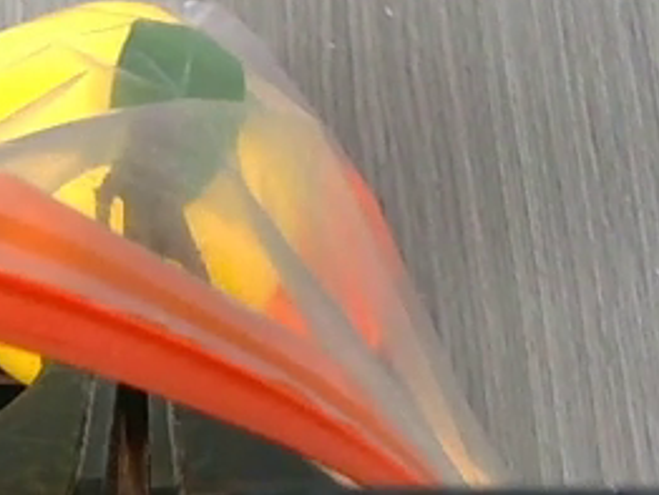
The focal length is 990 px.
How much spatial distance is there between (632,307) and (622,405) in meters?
0.030

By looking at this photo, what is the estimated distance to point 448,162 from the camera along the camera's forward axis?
31.9 cm

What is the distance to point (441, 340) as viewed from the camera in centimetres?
30.9

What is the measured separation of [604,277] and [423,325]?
0.057 metres

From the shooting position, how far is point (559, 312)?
316 mm

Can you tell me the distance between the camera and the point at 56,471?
0.085m

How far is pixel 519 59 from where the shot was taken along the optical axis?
32.9 centimetres

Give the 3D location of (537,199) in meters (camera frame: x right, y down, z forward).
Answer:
(0.062, -0.015, 0.321)

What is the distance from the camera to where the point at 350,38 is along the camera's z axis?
1.059 feet

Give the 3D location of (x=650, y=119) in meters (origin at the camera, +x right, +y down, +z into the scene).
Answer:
(0.098, -0.041, 0.331)

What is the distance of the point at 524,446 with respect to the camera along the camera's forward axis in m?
0.307

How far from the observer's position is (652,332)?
12.53 inches

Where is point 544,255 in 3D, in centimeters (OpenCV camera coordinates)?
(6.4, 0.2, 31.8)

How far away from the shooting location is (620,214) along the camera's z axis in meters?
0.324
